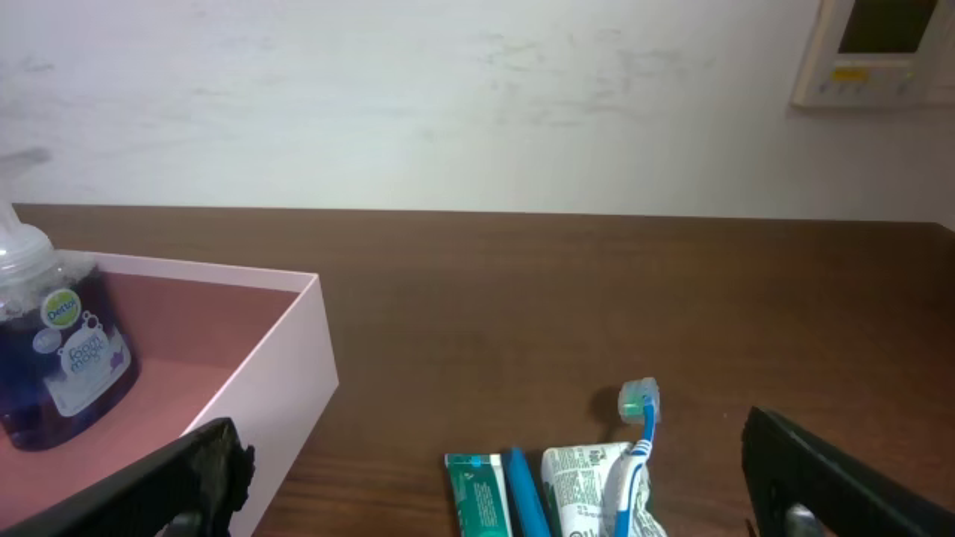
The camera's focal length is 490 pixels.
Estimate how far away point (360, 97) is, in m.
0.568
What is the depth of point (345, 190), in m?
0.625
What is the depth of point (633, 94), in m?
0.552
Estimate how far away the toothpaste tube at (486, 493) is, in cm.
26.0
